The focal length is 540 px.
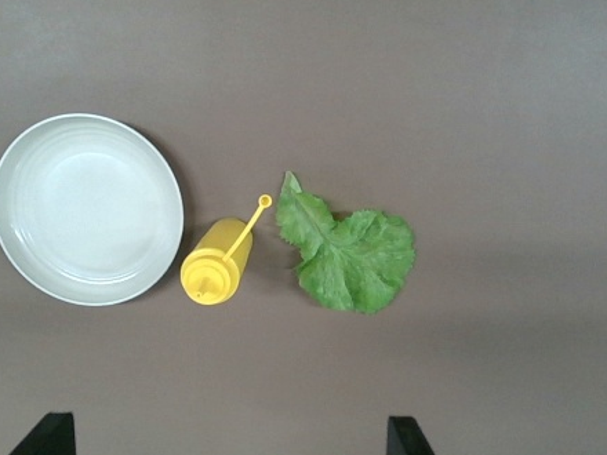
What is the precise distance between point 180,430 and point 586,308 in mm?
467

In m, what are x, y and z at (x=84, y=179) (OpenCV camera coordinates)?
(-0.225, -0.049, 0.537)

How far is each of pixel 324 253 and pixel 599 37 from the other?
1.086ft

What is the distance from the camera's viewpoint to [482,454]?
61.3 centimetres

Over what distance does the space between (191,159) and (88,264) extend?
158mm

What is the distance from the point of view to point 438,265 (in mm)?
567

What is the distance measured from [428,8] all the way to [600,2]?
0.160 meters

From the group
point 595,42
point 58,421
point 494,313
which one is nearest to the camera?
point 58,421

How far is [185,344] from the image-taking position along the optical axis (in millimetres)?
582

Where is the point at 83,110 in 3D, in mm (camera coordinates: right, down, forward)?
(-223, -118, 529)

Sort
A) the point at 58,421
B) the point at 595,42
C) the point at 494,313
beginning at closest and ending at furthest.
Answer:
the point at 58,421
the point at 595,42
the point at 494,313

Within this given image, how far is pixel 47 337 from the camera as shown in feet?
1.896

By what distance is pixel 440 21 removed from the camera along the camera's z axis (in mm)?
516

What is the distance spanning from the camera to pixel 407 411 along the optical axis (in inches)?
23.68

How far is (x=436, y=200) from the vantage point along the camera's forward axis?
0.553m

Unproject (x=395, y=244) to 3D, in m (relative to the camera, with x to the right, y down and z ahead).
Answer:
(0.092, 0.018, 0.549)

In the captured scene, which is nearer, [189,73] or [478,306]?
[189,73]

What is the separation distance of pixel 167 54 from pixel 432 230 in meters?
0.320

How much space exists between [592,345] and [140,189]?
50.7 cm

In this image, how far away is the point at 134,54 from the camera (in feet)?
1.698

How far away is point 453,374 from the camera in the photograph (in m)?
0.593

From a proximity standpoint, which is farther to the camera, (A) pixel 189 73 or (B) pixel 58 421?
(A) pixel 189 73

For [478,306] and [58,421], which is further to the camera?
[478,306]
